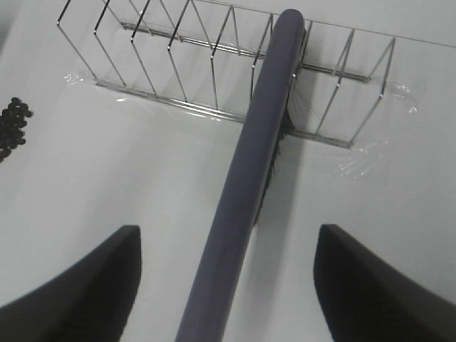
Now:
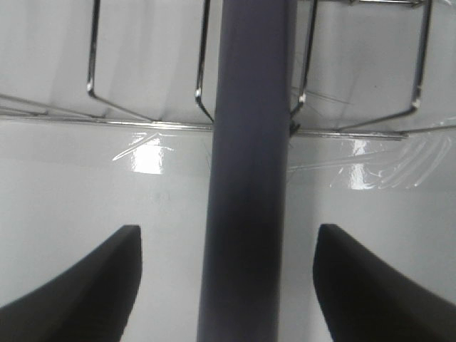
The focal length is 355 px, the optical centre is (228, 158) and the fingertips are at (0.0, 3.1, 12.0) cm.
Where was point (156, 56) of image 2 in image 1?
[225, 79]
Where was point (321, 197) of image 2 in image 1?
[301, 174]
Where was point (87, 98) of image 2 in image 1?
[182, 94]
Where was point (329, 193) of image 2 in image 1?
[307, 173]
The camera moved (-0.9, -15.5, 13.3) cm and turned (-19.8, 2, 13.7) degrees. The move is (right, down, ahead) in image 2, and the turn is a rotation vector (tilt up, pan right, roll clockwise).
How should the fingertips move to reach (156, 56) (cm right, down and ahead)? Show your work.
Match in image 1: (225, 79)
Lens distortion: small
Corrected for the turn = (225, 79) rotated by (19.8, -2, -13.7) degrees = (173, -61)
Disparity in y = -61 - 56 = -117 px
Pixels from centre = -61 - 158 = -219 px
Depth = (focal length * move down - pixels from centre * move ahead) / disparity = (355 * (-15.5) - (-219) * 13.3) / (-117) = (-5502.5 - (-2912.7)) / (-117) = -2589.8 / (-117) = 22.1 cm
Right of the camera = (x - centre x) * depth / focal length = (156 - 228) * 22.1 / 355 = -4.5 cm
Down from the camera = (y - centre y) * depth / focal length = (56 - 158) * 22.1 / 355 = -6.3 cm
Offset = (right, down, depth) - fingertips = (-4.5, -6.3, 22.1) - (0.0, 3.1, 12.0) = (-4.5, -9.4, 10.1) cm
Between the fingers? no
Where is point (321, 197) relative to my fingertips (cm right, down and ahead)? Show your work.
Match in image 1: (301, 174)
Lens distortion: small
Corrected for the turn = (301, 174) rotated by (19.8, -2, -13.7) degrees = (278, 32)
Disparity in y = 32 - 197 = -165 px
Pixels from centre = 32 - 158 = -126 px
Depth = (focal length * move down - pixels from centre * move ahead) / disparity = (355 * (-15.5) - (-126) * 13.3) / (-165) = (-5502.5 - (-1675.8)) / (-165) = -3826.7 / (-165) = 23.2 cm
Right of the camera = (x - centre x) * depth / focal length = (321 - 228) * 23.2 / 355 = 6.1 cm
Down from the camera = (y - centre y) * depth / focal length = (197 - 158) * 23.2 / 355 = 2.5 cm
Offset = (right, down, depth) - fingertips = (6.1, 2.5, 23.2) - (0.0, 3.1, 12.0) = (6.1, -0.6, 11.2) cm
Between the fingers? no
